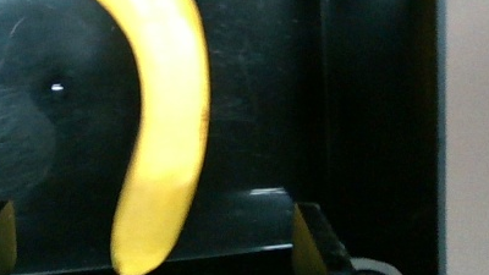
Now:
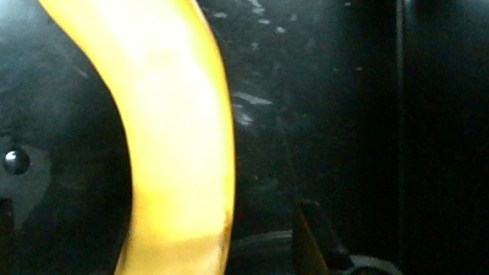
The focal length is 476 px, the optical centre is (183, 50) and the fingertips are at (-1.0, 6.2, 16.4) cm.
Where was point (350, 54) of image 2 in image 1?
[288, 11]
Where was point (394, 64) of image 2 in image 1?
[319, 17]
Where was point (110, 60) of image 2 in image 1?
[127, 19]
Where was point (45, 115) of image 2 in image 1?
[81, 57]
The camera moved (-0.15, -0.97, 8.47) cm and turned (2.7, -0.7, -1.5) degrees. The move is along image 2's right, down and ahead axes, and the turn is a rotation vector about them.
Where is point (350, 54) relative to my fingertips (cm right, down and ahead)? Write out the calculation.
Same point in image 1: (288, 11)
Lens distortion: small
With the camera's turn undone = (288, 11) rotated by (-2.7, 0.7, 1.5) degrees = (295, 36)
Disparity in x = 295 - 350 = -55 px
Pixels from centre = 295 - 183 = 112 px
Depth = (focal length * move right - pixels from centre * move ahead) / disparity = (476 * (-0.15) - 112 * 8.47) / (-55) = (-71.4 - 948.64) / (-55) = -1020.04 / (-55) = 18.5 cm
Right of the camera = (x - centre x) * depth / focal length = (350 - 183) * 18.5 / 476 = 6.5 cm
Down from the camera = (y - centre y) * depth / focal length = (54 - 50) * 18.5 / 476 = 0.2 cm
From the fingertips = (right, down, depth) - fingertips = (6.5, 0.2, 18.5) - (-1.0, 6.2, 16.4) = (7.5, -6.0, 2.1) cm
Between the fingers? no
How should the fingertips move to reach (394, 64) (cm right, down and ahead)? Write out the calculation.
Same point in image 1: (319, 17)
Lens distortion: small
With the camera's turn undone = (319, 17) rotated by (-2.7, 0.7, 1.5) degrees = (326, 43)
Disparity in x = 326 - 394 = -68 px
Pixels from centre = 326 - 183 = 143 px
Depth = (focal length * move right - pixels from centre * move ahead) / disparity = (476 * (-0.15) - 143 * 8.47) / (-68) = (-71.4 - 1211.21) / (-68) = -1282.61 / (-68) = 18.9 cm
Right of the camera = (x - centre x) * depth / focal length = (394 - 183) * 18.9 / 476 = 8.4 cm
Down from the camera = (y - centre y) * depth / focal length = (64 - 50) * 18.9 / 476 = 0.6 cm
From the fingertips = (right, down, depth) - fingertips = (8.4, 0.6, 18.9) - (-1.0, 6.2, 16.4) = (9.4, -5.6, 2.5) cm
Between the fingers? no
